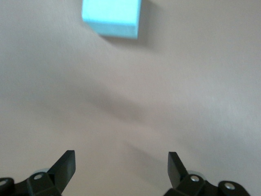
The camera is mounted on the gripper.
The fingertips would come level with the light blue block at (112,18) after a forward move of 15 millimeters.
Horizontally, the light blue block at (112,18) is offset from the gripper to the left.
